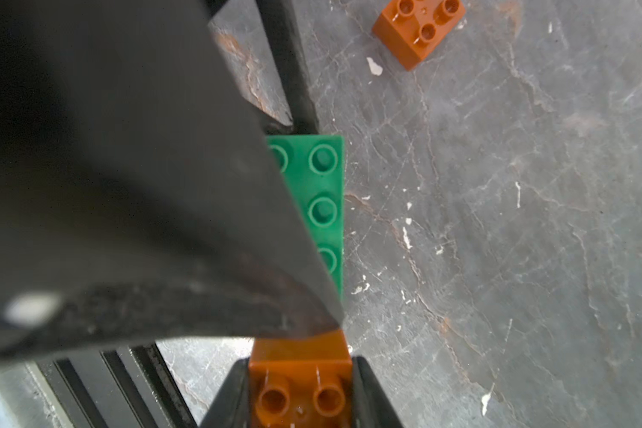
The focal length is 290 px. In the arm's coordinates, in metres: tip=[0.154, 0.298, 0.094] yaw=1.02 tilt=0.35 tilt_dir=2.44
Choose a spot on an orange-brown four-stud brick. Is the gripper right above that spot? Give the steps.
Orange-brown four-stud brick: pixel (301, 397)
Going straight down, the gripper lands at: (300, 373)
Gap right in the image ≈ -0.001 m
Gap up in the image ≈ 0.002 m
Image right, in the arm's axes = (cos(yaw), sin(yaw)) = (cos(1.02), sin(1.02)) = (0.523, 0.852)
Image up, in the arm's axes = (-sin(yaw), cos(yaw)) = (-0.852, 0.523)
Move = gap right × image right + gap up × image up = -0.001 × (0.523, 0.852) + 0.002 × (-0.852, 0.523) = (-0.002, 0.000) m
Target = tip + move = (0.154, 0.298) + (-0.002, 0.000) = (0.152, 0.298) m
Length of the move = √((-0.002)² + 0.000²) = 0.002 m
Lined up (within 0.02 m)? 0.002 < 0.02, so yes
